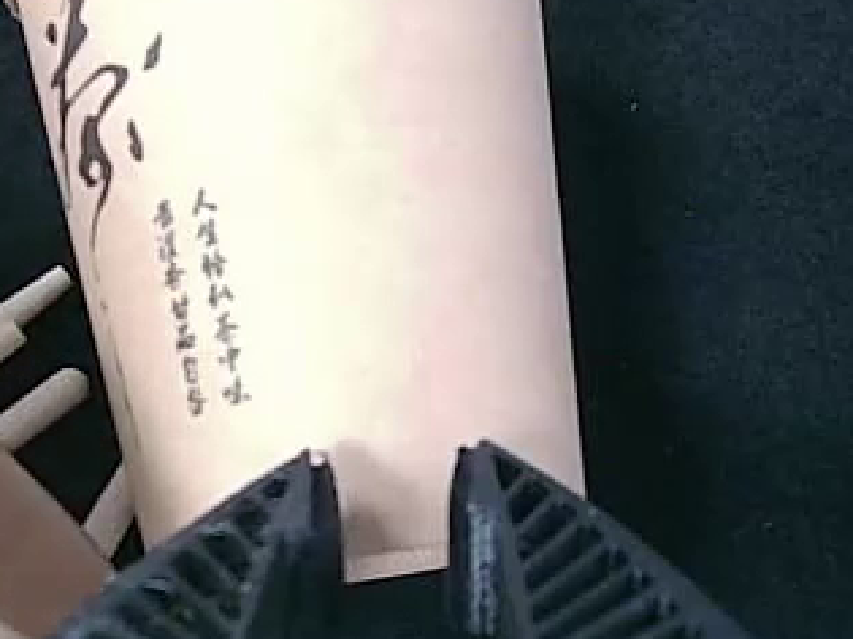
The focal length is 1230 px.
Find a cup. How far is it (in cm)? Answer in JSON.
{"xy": [299, 104], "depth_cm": 12.4}
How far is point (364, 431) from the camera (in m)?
0.125
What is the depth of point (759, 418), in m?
0.183
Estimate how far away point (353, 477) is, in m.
0.125
